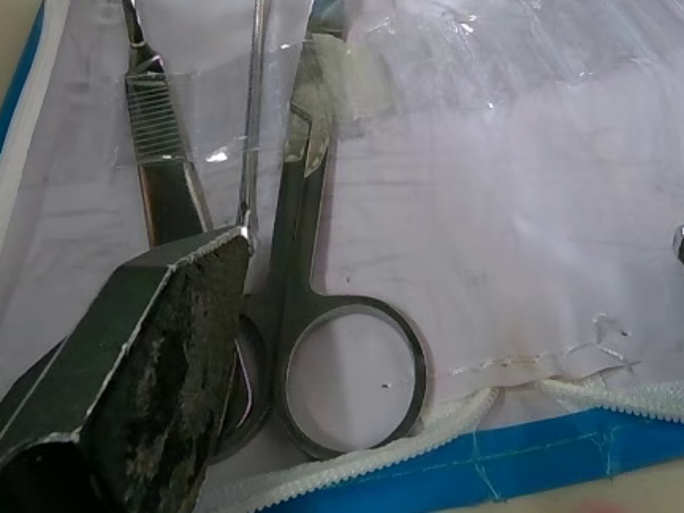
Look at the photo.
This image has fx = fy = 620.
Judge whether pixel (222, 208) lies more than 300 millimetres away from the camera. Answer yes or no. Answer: No
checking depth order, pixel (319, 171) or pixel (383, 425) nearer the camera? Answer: The nearer one is pixel (383, 425).
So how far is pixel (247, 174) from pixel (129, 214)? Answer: Straight line: 22 millimetres.
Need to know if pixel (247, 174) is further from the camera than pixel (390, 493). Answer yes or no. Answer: Yes
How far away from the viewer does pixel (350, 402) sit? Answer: It's roughly 92 millimetres from the lens.
